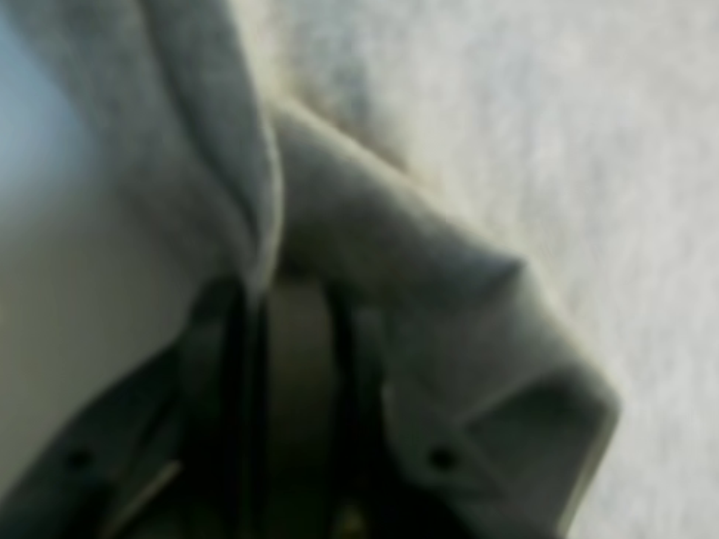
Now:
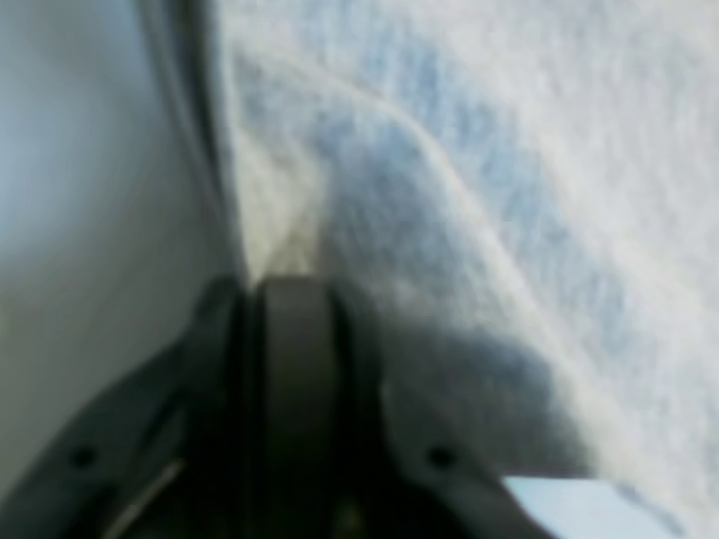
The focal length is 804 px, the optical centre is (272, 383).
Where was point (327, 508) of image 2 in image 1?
on the gripper
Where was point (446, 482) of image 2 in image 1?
on the gripper
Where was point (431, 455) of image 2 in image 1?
on the gripper
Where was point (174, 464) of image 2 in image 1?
on the gripper
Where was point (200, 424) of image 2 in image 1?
on the gripper
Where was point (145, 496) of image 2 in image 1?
on the gripper
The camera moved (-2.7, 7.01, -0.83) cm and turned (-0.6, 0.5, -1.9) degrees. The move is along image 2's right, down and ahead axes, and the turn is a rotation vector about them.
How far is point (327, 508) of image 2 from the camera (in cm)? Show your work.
Match in image 1: it moves with the camera, so can't triangulate
Depth ≈ 9.4 cm
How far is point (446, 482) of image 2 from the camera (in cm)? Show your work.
Match in image 1: it moves with the camera, so can't triangulate
Depth ≈ 8.1 cm
